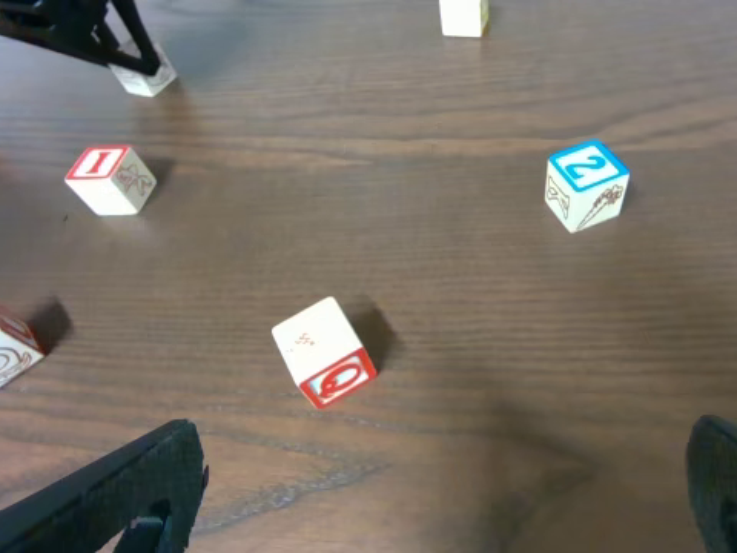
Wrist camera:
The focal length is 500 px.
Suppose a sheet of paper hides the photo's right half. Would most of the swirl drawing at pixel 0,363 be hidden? No
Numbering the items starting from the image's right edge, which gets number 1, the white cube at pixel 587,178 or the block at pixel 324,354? The white cube
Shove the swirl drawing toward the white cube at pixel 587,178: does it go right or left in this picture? Right
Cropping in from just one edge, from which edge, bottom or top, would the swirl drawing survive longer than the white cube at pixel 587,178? Top
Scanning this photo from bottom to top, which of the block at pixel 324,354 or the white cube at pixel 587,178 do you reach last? The white cube
